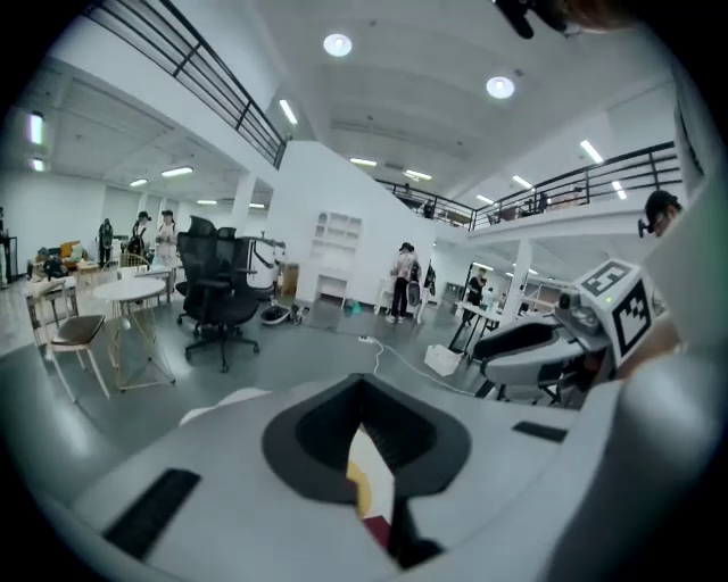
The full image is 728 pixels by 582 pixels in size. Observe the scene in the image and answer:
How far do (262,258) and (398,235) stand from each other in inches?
103.02

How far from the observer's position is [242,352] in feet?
4.285

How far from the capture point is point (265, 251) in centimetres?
249.8

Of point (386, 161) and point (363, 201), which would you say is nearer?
point (363, 201)

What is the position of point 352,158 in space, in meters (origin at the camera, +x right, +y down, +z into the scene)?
(-0.412, -5.612, 6.220)

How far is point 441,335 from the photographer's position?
2887 mm

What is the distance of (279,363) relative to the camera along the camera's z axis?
1346mm

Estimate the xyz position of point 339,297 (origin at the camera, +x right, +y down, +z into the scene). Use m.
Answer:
(-0.495, 0.152, 3.780)

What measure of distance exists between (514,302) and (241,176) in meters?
5.755

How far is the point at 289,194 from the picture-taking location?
10.752 ft

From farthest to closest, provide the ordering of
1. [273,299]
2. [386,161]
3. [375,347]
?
[386,161]
[273,299]
[375,347]

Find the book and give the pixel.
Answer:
[377,532]

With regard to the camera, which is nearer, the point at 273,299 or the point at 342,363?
the point at 342,363

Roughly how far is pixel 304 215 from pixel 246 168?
4.731 ft

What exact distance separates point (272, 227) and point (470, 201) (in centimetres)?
803.8

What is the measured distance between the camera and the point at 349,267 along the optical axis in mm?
3514

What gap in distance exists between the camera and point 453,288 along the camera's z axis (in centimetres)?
599.0

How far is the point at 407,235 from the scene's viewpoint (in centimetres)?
345.4
